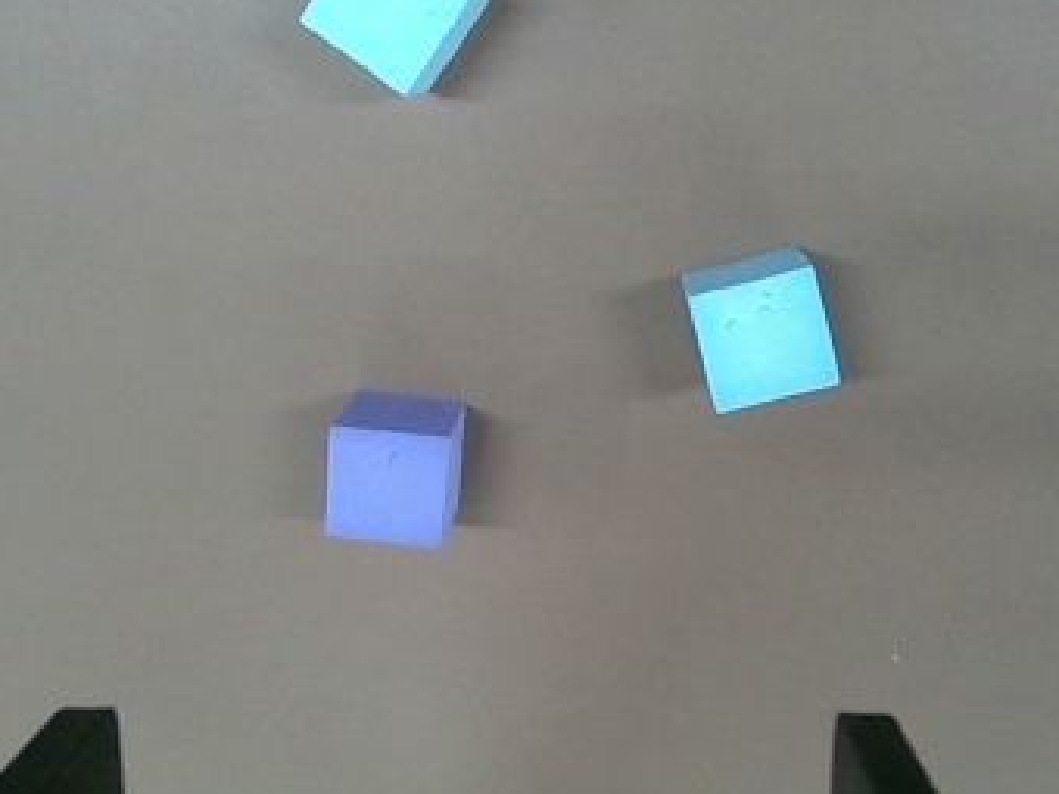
Q: From the camera, how far is the light blue block at (764, 328)?
A: 570mm
Q: Quick one: is the light blue block at (764, 328) under 43mm wide?
A: nope
